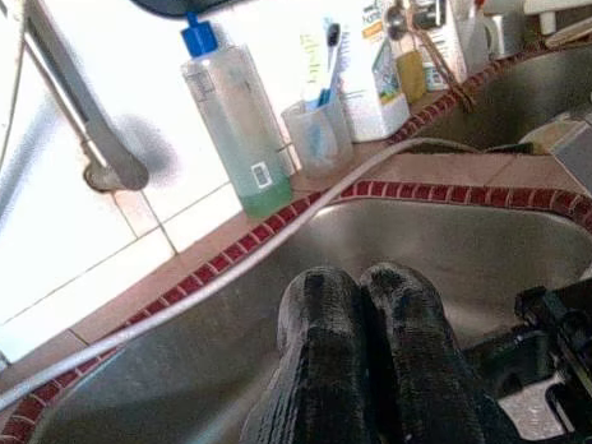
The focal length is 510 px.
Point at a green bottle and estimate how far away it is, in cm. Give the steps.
Position in the image: (237, 124)
Opposite edges: (196, 23), (279, 206)
Apparent size = √((279 − 196)² + (206 − 23)²) = 201 px
True size ≈ 20.0 cm
Depth = focal length × true size ÷ apparent size = 510 × 20.0 ÷ 201 = 50.7 cm
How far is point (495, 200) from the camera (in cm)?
45.1
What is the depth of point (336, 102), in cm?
59.4
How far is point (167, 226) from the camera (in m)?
0.550
